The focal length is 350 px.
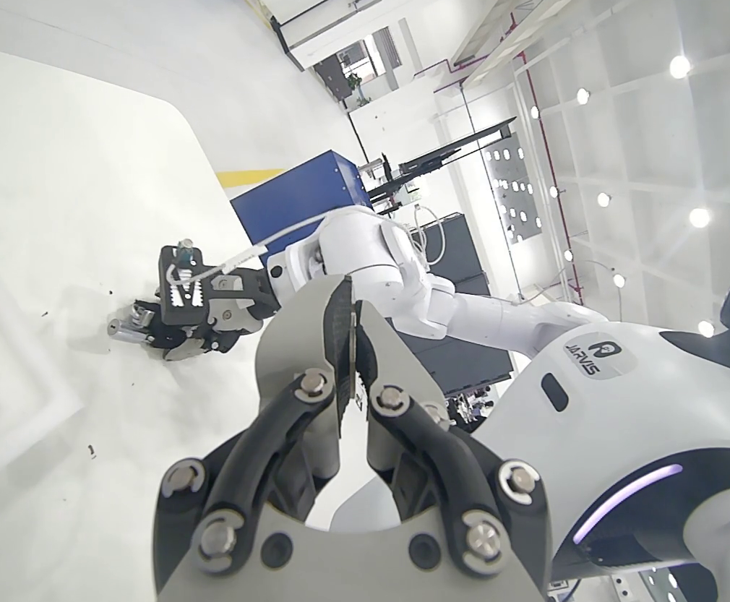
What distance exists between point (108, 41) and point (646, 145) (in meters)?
5.833

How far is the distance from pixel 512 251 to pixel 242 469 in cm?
723.3

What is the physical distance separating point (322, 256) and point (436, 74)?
24.791ft

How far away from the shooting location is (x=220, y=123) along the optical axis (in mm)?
2157

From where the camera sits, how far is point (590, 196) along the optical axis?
5746 millimetres

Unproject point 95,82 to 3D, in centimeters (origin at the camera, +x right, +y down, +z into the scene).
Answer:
(-36.5, -29.8, 43.8)

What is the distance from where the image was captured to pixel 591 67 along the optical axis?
4866 millimetres

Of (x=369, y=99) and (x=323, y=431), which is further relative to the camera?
(x=369, y=99)

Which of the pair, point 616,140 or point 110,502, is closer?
point 110,502

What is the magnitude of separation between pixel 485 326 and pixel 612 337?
17.0cm

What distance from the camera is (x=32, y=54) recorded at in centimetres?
96.9

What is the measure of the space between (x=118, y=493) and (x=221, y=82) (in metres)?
2.873

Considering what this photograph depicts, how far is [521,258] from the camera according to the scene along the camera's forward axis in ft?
21.902

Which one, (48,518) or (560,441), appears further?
(560,441)

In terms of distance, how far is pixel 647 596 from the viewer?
4.369 metres

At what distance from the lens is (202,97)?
2.072 meters

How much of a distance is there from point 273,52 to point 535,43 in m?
4.586

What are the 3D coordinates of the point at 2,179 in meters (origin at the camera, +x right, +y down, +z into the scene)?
(-0.326, -0.110, 0.282)

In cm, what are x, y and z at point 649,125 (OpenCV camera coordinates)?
(368.5, -227.5, 435.1)

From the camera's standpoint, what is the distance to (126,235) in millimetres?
409

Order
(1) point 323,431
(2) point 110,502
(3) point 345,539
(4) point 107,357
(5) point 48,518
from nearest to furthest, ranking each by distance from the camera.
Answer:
(3) point 345,539, (1) point 323,431, (5) point 48,518, (2) point 110,502, (4) point 107,357

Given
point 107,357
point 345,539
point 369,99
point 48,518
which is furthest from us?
point 369,99

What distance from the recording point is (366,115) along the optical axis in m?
6.547
